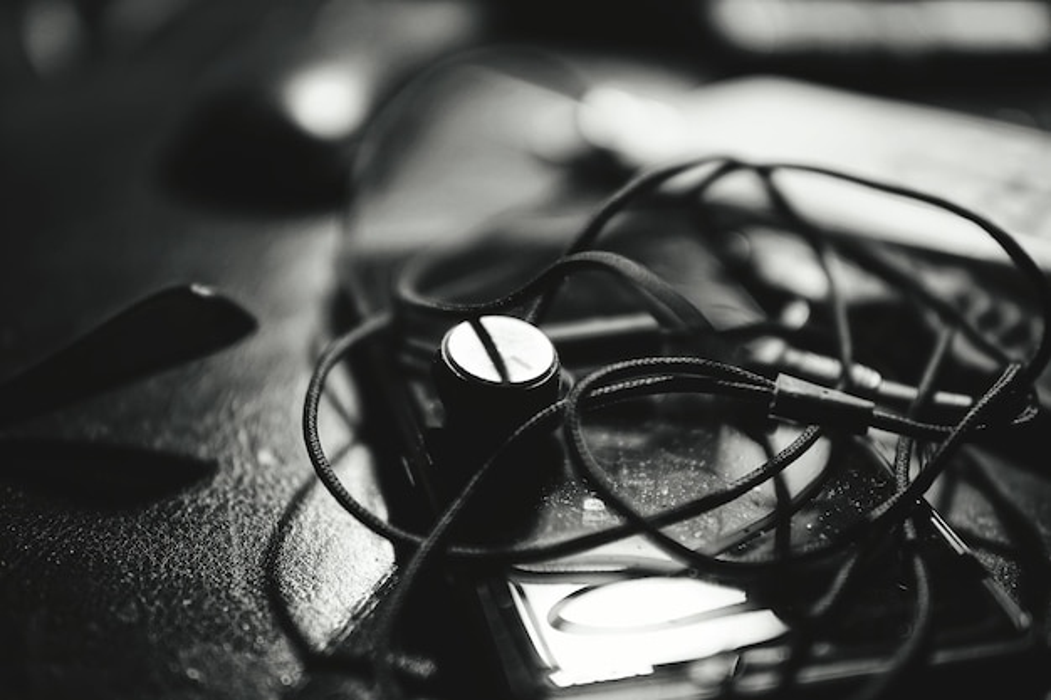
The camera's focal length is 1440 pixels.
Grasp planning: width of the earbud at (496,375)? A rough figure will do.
Approximately 12 mm
